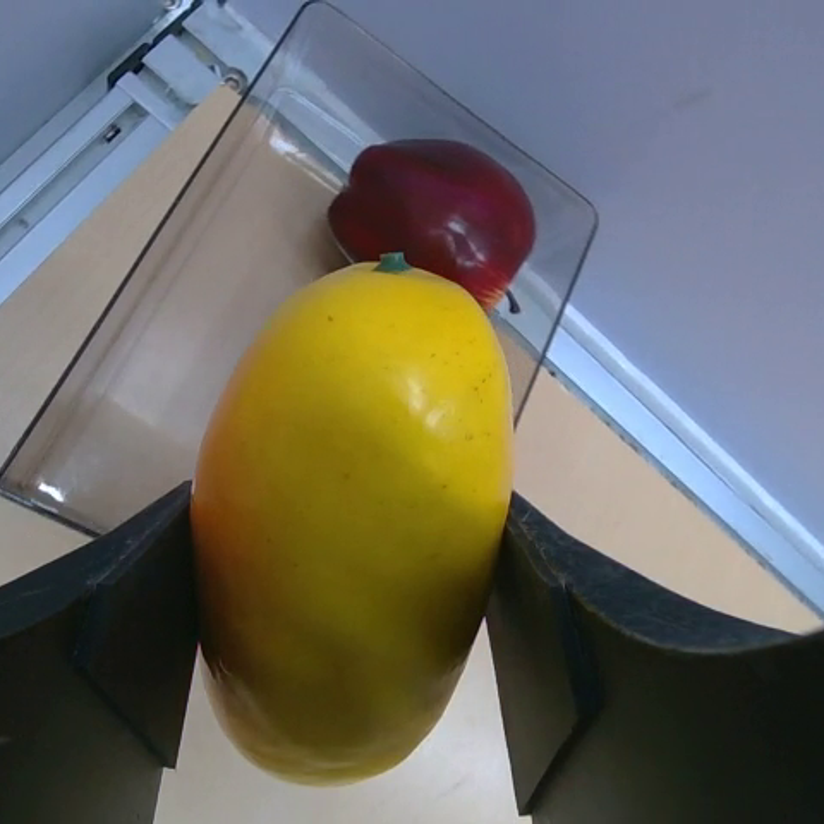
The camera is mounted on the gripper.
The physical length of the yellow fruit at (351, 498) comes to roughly 98 mm.
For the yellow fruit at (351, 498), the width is 55 mm.
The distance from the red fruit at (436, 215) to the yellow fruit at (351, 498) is 200 mm.
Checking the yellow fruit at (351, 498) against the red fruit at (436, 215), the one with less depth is the yellow fruit.
